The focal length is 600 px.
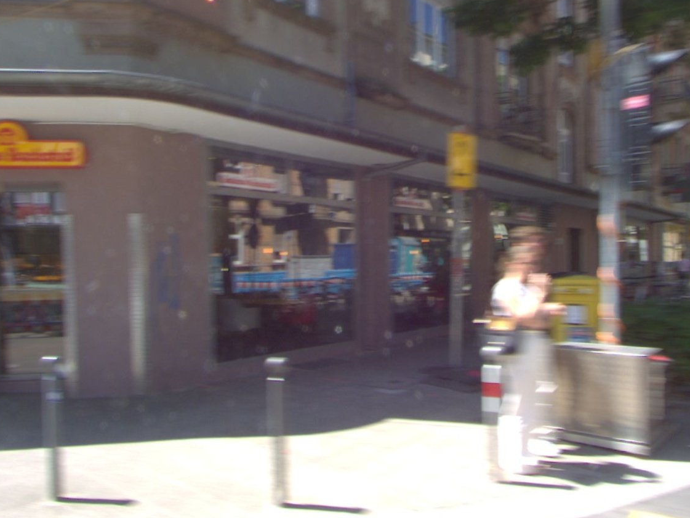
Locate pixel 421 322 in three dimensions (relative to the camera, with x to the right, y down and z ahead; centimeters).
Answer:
(174, 139, 1359)

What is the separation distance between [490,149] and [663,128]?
7.15 meters

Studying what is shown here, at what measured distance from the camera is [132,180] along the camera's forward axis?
7.32m

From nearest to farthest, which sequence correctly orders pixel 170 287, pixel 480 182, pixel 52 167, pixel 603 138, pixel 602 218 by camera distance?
1. pixel 603 138
2. pixel 52 167
3. pixel 170 287
4. pixel 480 182
5. pixel 602 218

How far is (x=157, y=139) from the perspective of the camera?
7601 millimetres

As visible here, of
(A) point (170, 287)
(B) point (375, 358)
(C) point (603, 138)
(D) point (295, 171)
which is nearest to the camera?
(C) point (603, 138)

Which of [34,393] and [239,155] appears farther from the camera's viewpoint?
[239,155]

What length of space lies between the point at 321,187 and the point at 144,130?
3.45m

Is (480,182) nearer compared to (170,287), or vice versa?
(170,287)

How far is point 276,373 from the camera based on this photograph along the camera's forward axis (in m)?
8.04

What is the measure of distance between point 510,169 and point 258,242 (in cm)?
689

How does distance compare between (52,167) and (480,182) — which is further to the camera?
(480,182)

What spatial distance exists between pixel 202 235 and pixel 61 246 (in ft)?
39.5

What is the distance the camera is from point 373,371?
821 centimetres

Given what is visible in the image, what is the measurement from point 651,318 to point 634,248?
20507 millimetres

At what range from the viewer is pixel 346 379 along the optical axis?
25.1 ft

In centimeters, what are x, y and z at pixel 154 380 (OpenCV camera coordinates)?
(-233, 144, 746)

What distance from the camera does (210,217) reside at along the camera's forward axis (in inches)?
758

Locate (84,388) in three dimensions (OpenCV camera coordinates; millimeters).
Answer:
(-2983, 1433, 7020)

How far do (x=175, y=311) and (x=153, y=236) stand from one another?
0.95 metres

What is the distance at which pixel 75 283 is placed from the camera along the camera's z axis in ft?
23.0

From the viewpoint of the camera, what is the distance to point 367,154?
9.23 metres

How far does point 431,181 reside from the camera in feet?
24.4
